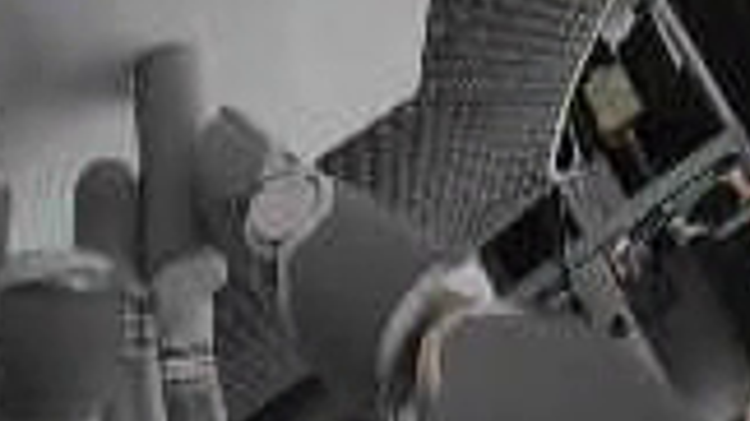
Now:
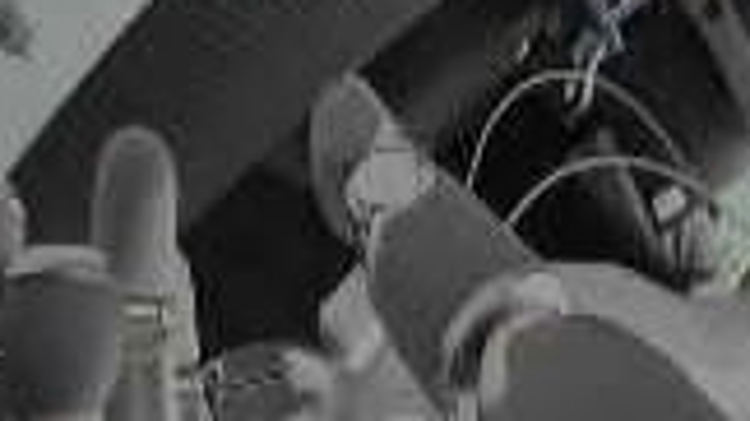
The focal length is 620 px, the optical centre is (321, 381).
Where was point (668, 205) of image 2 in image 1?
out of view
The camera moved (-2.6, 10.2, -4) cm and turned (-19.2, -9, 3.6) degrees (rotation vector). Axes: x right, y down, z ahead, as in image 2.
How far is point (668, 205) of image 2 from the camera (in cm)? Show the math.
In image 1: out of view, so can't triangulate
Depth: about 112.0 cm
